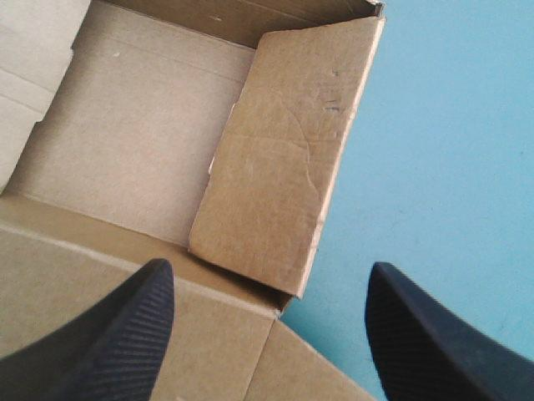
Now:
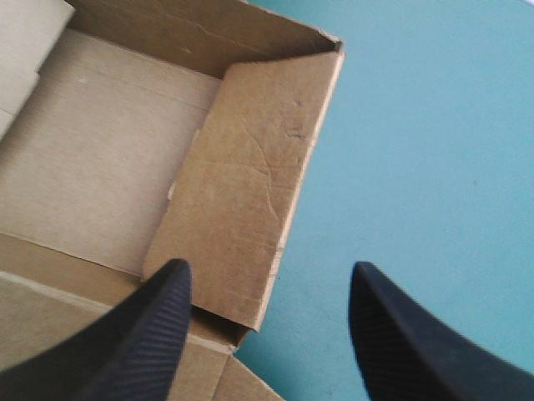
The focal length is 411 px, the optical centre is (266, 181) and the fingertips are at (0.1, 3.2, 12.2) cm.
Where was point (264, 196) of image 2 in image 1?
[303, 170]
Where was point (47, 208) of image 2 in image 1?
[94, 182]
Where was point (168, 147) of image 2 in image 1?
[204, 121]
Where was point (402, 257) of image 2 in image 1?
[442, 231]
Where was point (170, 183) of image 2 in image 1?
[210, 157]
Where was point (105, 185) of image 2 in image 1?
[146, 160]
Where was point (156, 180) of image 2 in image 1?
[195, 154]
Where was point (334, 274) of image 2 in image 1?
[373, 247]
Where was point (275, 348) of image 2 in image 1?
[316, 315]
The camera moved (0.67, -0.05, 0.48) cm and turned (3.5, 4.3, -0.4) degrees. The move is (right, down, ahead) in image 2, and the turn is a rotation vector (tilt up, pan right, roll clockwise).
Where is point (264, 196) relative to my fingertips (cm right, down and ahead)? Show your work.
In image 1: (303, 170)
Lens distortion: small
Corrected for the turn = (303, 170) rotated by (-3.5, -4.3, 0.4) degrees = (272, 195)
Shift in x = 272 - 264 = 8 px, too small to triangulate
Depth by eye ~ 22.6 cm
Right of the camera = (x - centre x) * depth / focal length = (264 - 266) * 22.6 / 411 = -0.1 cm
Down from the camera = (y - centre y) * depth / focal length = (196 - 181) * 22.6 / 411 = 0.8 cm
Offset = (right, down, depth) - fingertips = (-0.1, 0.8, 22.6) - (0.1, 3.2, 12.2) = (-0.2, -2.4, 10.4) cm
Would closing now pinch that exact spot? no
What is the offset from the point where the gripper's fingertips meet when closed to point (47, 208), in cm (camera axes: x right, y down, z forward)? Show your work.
In image 1: (94, 182)
Lens distortion: small
Corrected for the turn = (94, 182) rotated by (-3.5, -4.3, 0.4) degrees = (56, 206)
Shift in x = 56 - 47 = 9 px, too small to triangulate
Depth by eye ~ 31.1 cm
Right of the camera ~ -16.3 cm
Down from the camera ~ 2.0 cm
Offset = (right, down, depth) - fingertips = (-16.3, 2.0, 31.1) - (0.1, 3.2, 12.2) = (-16.4, -1.2, 18.9) cm
Would closing now pinch that exact spot? no
